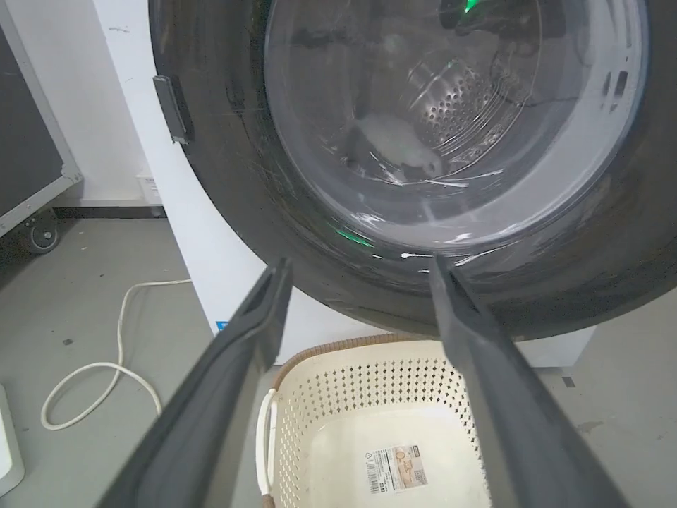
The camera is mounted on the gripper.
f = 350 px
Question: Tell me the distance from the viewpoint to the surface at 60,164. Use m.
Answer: 0.995

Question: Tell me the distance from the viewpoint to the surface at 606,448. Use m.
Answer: 0.483

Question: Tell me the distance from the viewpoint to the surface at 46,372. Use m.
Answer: 0.685

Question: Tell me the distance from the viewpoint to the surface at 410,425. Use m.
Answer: 0.534

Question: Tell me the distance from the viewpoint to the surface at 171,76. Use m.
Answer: 0.313

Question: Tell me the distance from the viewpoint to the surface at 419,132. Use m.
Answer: 0.395

